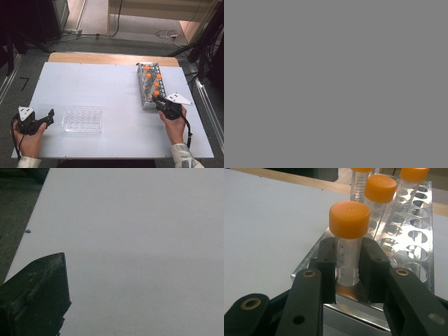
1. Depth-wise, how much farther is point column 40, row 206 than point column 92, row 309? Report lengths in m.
0.065 metres.
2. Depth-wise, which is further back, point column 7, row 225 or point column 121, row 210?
Point column 7, row 225.
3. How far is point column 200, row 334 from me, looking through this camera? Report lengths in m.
0.134 metres.
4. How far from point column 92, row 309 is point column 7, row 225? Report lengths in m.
1.187 metres.
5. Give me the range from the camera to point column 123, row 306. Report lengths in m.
0.147 metres.
